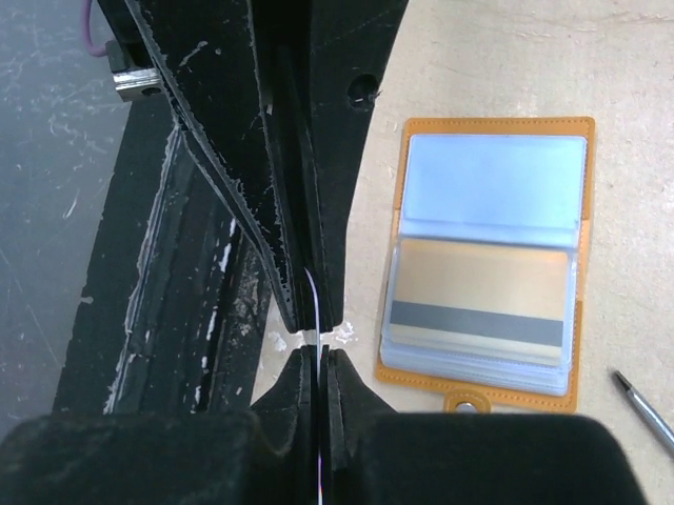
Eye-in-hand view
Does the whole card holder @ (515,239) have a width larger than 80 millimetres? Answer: Yes.
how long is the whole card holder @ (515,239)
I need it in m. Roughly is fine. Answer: I'd guess 0.15 metres.
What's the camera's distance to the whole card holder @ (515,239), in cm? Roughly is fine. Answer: It's roughly 24 centimetres from the lens.
